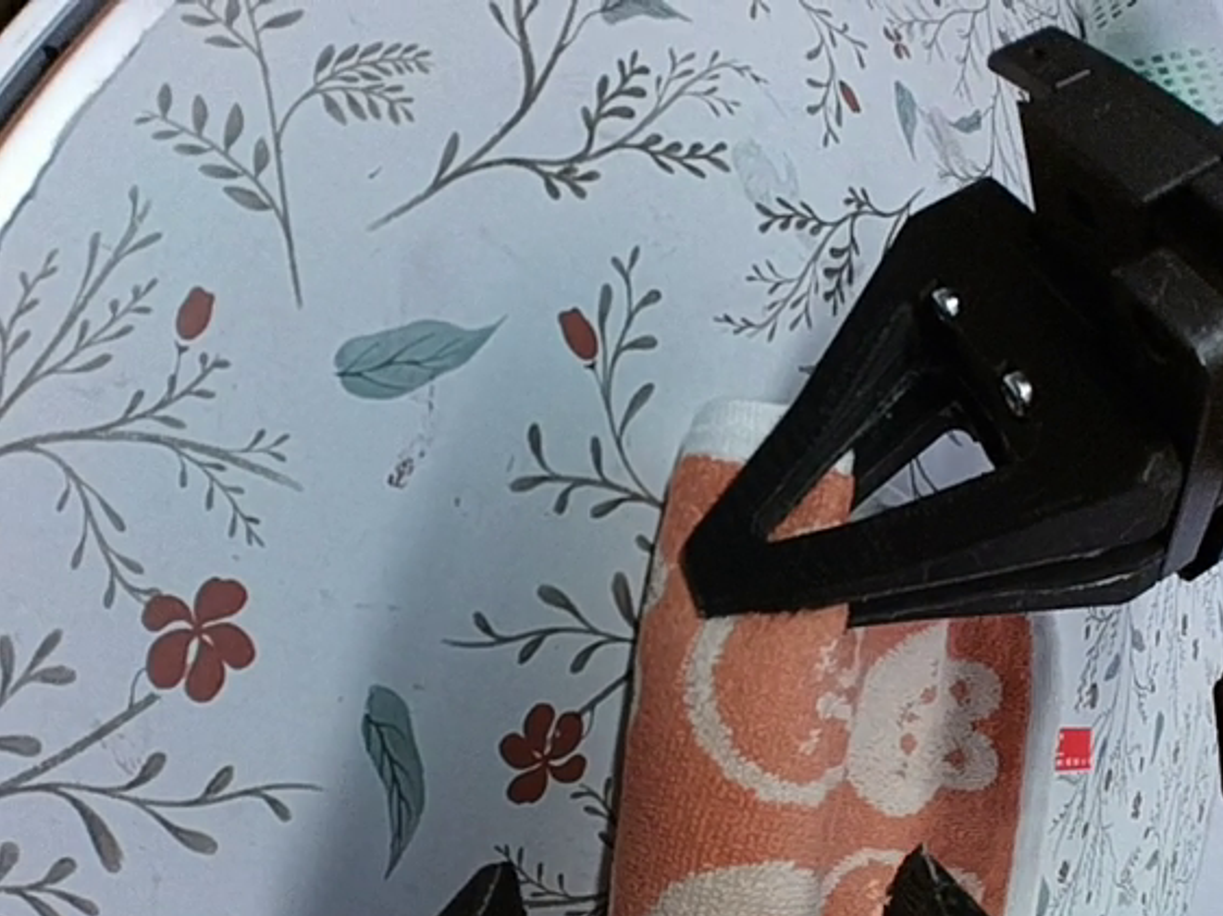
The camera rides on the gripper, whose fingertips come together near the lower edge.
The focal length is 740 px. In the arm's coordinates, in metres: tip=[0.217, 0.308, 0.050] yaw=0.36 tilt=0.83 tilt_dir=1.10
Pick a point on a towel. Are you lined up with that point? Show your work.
Towel: at (804, 749)
Where the gripper would land if lowered vertically: (604, 845)
Gap right in the image ≈ 0.024 m
Gap up in the image ≈ 0.016 m
Image right, in the arm's axes = (cos(yaw), sin(yaw)) = (cos(0.36), sin(0.36)) = (0.936, 0.352)
Image up, in the arm's axes = (-sin(yaw), cos(yaw)) = (-0.352, 0.936)
Move = gap right · image right + gap up · image up = 0.024 · (0.936, 0.352) + 0.016 · (-0.352, 0.936) = (0.017, 0.023) m
Goal = tip + move = (0.217, 0.308) + (0.017, 0.023) = (0.234, 0.331) m
Length of the move = √(0.017² + 0.023²) = 0.029 m
Lined up (within 0.02 m)? 0.029 ≥ 0.02, so no
